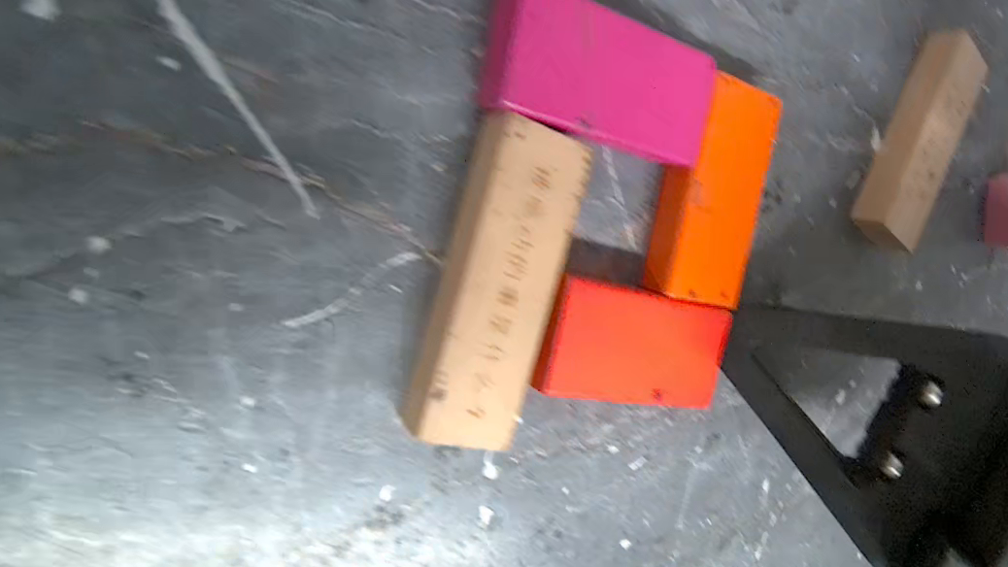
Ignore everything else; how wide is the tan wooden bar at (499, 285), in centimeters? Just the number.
2.9
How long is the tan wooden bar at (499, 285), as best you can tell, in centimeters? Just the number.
7.5
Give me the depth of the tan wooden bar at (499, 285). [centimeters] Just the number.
15.5
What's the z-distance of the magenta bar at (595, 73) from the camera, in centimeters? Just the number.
15.8
